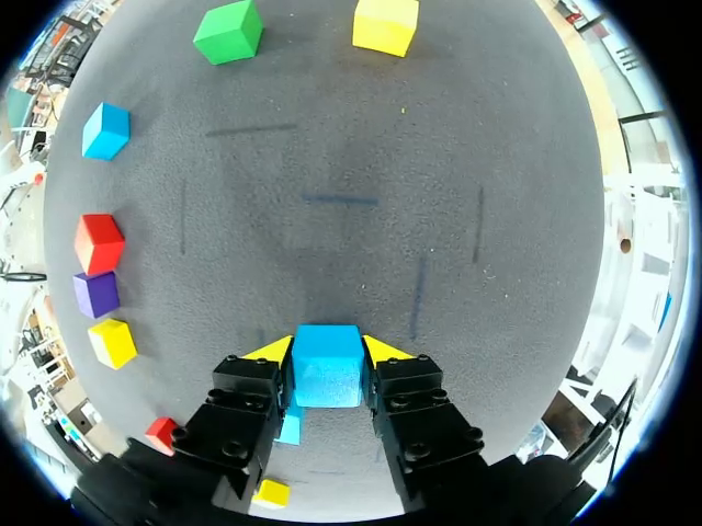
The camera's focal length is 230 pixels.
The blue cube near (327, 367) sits 3.3 in from the camera.
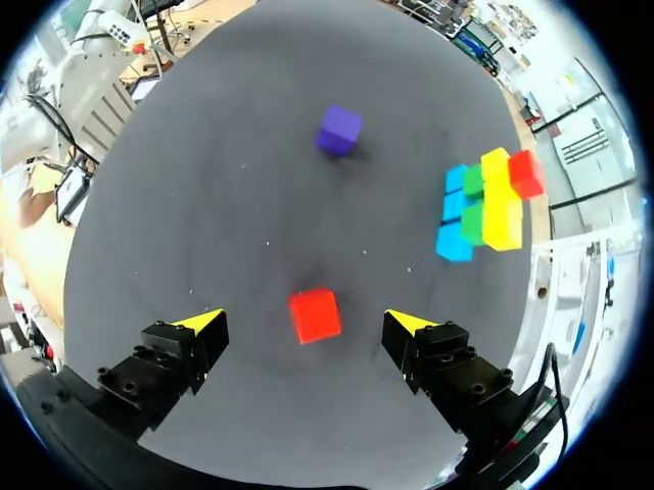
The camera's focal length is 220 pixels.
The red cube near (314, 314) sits 5.3 in from the camera.
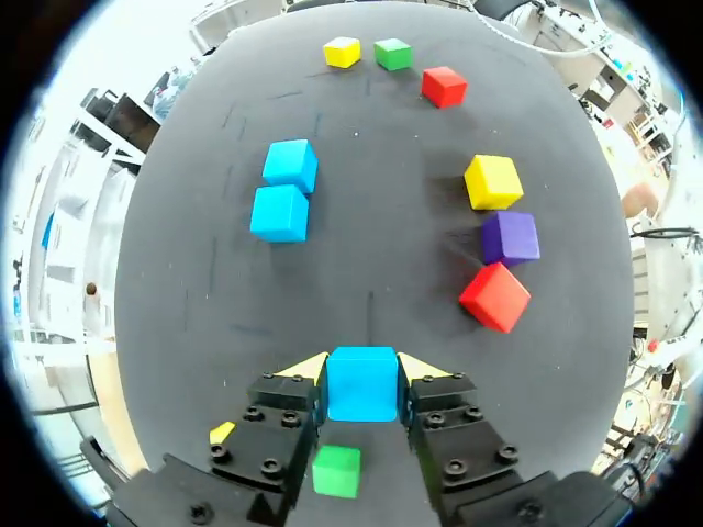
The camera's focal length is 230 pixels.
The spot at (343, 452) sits 5.0 in from the camera.
